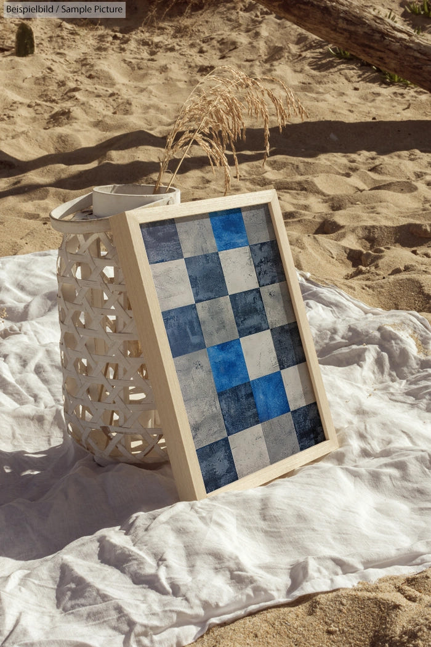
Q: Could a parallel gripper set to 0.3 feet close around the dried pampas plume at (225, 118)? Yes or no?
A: no
